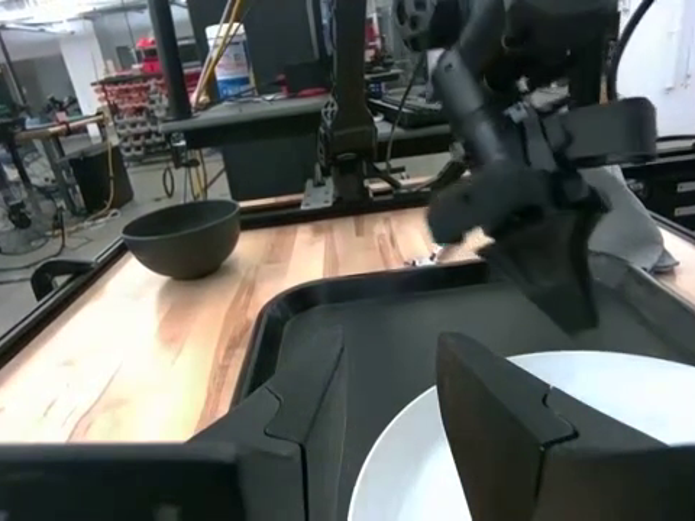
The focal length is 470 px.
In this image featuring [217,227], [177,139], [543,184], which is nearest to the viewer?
[543,184]

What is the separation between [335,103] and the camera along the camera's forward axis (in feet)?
2.210

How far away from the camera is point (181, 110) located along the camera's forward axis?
3.861 ft

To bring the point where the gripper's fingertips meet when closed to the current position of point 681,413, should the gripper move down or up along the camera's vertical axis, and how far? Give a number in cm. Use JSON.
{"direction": "down", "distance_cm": 7.3}

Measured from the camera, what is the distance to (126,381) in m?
0.439

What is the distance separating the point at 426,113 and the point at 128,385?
0.919 metres

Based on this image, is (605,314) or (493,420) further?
(605,314)

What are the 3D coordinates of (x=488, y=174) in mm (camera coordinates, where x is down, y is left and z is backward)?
(-51, -84, -277)

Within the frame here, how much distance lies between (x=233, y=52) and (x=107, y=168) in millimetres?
3177

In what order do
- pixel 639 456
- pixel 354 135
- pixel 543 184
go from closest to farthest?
pixel 639 456
pixel 543 184
pixel 354 135

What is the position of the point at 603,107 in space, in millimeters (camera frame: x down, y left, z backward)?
(-88, -148, -269)

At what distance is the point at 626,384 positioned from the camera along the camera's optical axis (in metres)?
0.304

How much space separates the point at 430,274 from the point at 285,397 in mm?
451

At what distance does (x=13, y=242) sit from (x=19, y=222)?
0.166 metres

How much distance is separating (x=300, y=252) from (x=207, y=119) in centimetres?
67.4

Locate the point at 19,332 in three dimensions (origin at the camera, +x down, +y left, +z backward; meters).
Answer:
(0.083, 0.377, -0.534)

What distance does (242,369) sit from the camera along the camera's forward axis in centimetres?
39.8

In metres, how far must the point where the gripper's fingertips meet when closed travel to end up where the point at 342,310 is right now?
0.391

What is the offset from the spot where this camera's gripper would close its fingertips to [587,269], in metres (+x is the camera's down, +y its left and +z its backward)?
(-0.014, -0.142, -0.187)

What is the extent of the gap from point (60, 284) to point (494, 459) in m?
0.715

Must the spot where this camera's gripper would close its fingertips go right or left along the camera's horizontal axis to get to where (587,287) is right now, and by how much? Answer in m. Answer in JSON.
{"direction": "right", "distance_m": 0.140}

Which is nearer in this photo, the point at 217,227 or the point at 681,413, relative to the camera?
the point at 681,413

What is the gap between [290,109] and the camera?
1178mm

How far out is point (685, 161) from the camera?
2.540ft

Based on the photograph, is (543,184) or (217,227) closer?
(543,184)

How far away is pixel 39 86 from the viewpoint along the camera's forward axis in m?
4.619

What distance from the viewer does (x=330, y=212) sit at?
800 millimetres
